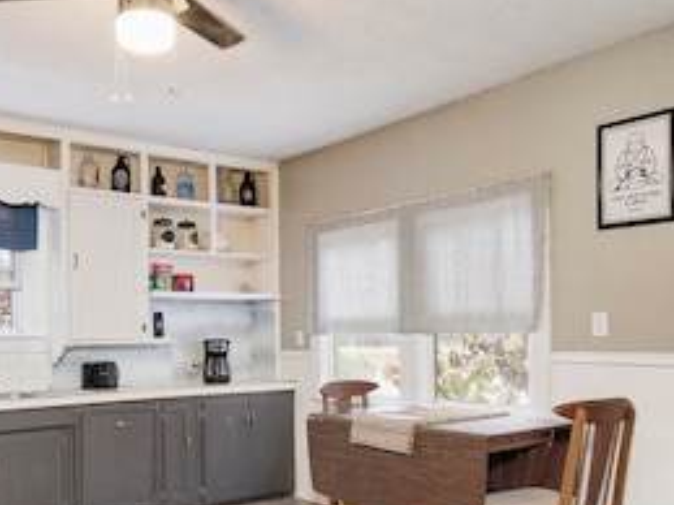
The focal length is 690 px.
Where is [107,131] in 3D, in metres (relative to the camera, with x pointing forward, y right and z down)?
(4.17, -1.42, -0.72)

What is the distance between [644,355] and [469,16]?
1.56 m

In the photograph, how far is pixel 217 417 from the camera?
4228mm

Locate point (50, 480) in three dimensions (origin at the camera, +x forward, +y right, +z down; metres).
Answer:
(3.44, -1.56, 1.24)

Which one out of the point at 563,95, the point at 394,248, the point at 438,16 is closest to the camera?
the point at 438,16

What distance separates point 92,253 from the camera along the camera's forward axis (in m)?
4.01

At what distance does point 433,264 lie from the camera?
3944mm

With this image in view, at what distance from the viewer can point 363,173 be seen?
4.44 meters

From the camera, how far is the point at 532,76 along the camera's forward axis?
3.63 m

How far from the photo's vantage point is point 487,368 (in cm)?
375

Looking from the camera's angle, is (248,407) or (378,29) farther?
(248,407)

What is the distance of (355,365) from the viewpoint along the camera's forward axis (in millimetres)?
4478

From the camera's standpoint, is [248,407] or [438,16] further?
[248,407]

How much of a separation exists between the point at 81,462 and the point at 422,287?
2136 millimetres

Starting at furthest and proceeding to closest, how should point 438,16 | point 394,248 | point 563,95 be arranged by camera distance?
point 394,248 > point 563,95 > point 438,16

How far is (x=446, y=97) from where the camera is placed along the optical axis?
3.89 meters

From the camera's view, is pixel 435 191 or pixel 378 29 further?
pixel 435 191

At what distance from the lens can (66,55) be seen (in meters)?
3.01

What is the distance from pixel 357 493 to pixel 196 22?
205 centimetres

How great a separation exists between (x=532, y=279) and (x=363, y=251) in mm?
1141

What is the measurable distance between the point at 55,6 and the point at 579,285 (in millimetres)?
2505

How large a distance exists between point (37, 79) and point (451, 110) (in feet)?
6.99

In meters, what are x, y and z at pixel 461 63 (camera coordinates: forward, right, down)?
(3.44, 0.52, -0.83)
